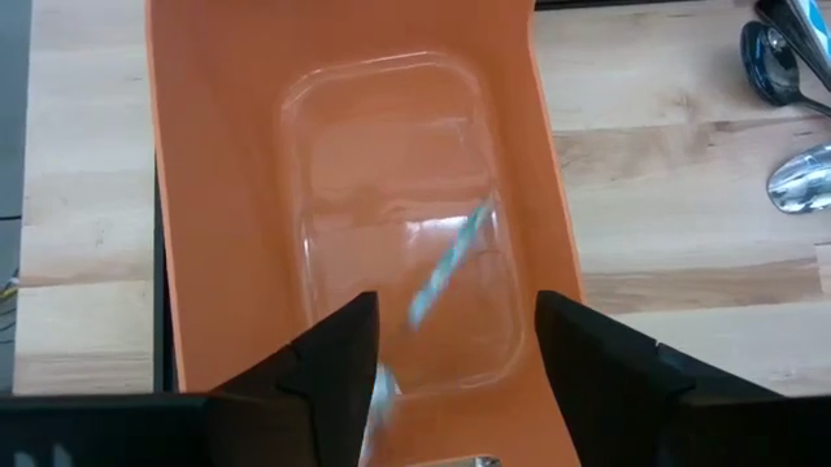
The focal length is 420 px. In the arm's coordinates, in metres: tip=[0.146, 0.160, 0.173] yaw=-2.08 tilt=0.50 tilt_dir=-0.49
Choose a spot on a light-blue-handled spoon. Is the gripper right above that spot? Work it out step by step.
Light-blue-handled spoon: pixel (449, 266)
Spot straight below the gripper: (438, 305)
Offset right in the image ≈ 0.008 m
Offset up in the image ≈ 0.026 m
Image right, in the arm's axes = (cos(yaw), sin(yaw)) = (cos(-2.08), sin(-2.08)) = (-0.487, -0.873)
Image up, in the arm's axes = (-sin(yaw), cos(yaw)) = (0.873, -0.487)
Move = offset right · image right + offset up · image up = 0.008 · (-0.487, -0.873) + 0.026 · (0.873, -0.487) = (0.019, -0.020) m
Target = tip + move = (0.146, 0.160) + (0.019, -0.020) = (0.165, 0.140) m
Length of the move = √(0.019² + (-0.020)²) = 0.028 m
Lined up (within 0.02 m)? 0.028 ≥ 0.02, so no
